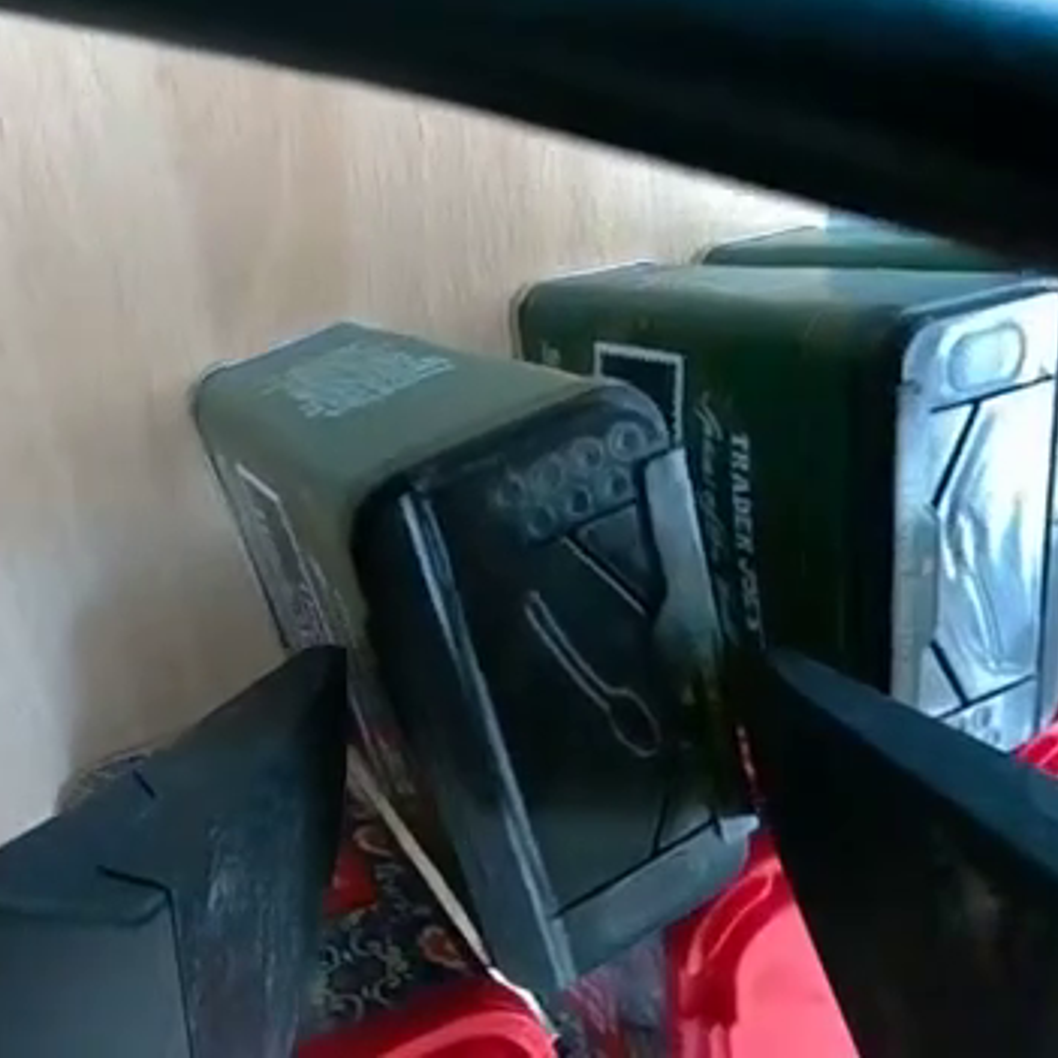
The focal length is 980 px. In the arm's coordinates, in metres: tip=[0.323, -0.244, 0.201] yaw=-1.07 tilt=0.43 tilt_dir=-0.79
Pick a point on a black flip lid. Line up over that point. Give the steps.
Black flip lid: pixel (519, 682)
Where the gripper would land: (556, 685)
Error right in the picture ~ -0.011 m
Error up in the picture ~ 0.006 m
Picture right, in the arm's axes = (cos(yaw), sin(yaw)) = (cos(-1.07), sin(-1.07)) = (0.480, -0.877)
Picture up, in the arm's axes = (-sin(yaw), cos(yaw)) = (0.877, 0.480)
Move = error right * picture right + error up * picture up = -0.011 * (0.480, -0.877) + 0.006 * (0.877, 0.480) = (0.000, 0.013) m
Goal = tip + move = (0.323, -0.244) + (0.000, 0.013) = (0.323, -0.231) m
Distance to move = sqrt(0.000**2 + 0.013**2) = 0.013 m
Lined up already (within 0.02 m)? 0.013 < 0.02, so yes
